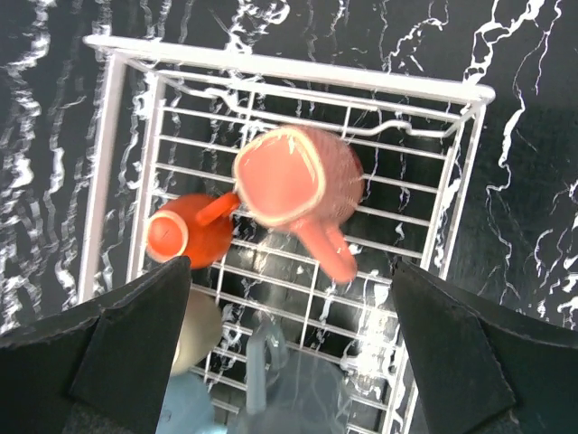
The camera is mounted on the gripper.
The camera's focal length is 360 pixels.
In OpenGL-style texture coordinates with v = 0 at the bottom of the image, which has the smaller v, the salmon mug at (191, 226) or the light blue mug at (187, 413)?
the light blue mug
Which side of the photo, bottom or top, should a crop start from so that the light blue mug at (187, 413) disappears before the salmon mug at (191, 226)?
bottom
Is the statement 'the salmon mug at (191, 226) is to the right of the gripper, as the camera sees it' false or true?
false
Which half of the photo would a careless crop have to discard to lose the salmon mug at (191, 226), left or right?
left
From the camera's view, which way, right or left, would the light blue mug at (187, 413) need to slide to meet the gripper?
right
